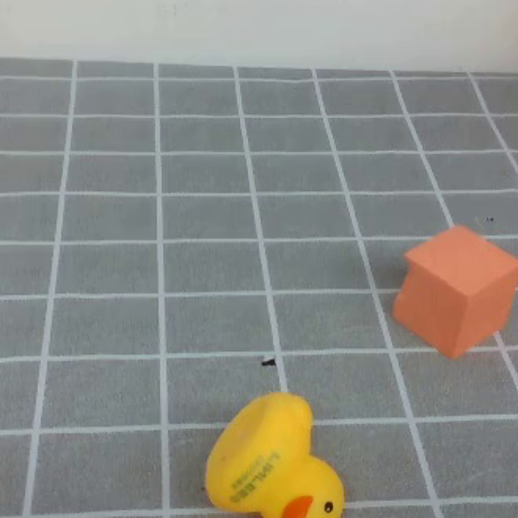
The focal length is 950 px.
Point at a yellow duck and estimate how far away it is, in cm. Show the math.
Position in the image: (262, 471)
Endpoints: (222, 435), (342, 490)
Size in pixels = sqrt((342 - 222)^2 + (490 - 435)^2) = 132 px
Real size: about 4.8 cm
Distance = focal length * real size / size in pixels = 950 * 4.8 / 132 = 34.5 cm
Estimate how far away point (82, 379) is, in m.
0.40
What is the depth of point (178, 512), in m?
0.35
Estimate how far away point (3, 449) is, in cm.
37.0
